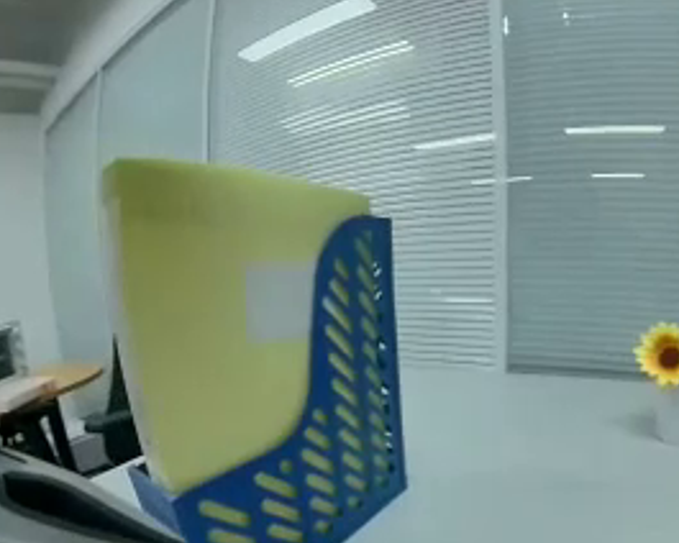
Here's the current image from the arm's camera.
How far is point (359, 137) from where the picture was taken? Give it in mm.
approximately 1162 millimeters
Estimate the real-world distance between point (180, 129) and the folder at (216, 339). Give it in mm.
approximately 1674 millimeters
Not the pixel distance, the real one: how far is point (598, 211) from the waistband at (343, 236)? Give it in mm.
no waistband in view
